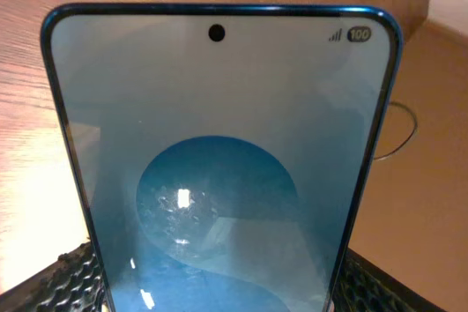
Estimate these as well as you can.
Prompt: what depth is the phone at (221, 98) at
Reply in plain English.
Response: 2.6 inches, roughly.

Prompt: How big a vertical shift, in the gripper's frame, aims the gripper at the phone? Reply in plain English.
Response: That's 2.2 inches up, gripper frame.

